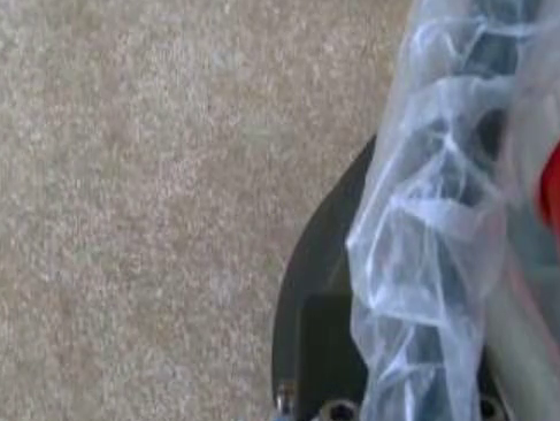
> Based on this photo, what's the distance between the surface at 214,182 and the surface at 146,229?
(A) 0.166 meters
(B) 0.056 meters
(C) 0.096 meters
B
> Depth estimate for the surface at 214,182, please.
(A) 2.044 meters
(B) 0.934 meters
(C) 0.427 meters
C
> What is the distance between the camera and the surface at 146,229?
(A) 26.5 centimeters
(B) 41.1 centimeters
B
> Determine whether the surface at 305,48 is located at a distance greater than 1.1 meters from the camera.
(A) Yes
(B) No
B
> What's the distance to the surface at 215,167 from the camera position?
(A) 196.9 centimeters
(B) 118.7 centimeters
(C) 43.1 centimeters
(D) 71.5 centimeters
C
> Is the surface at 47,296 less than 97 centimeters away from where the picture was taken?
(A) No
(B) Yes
B
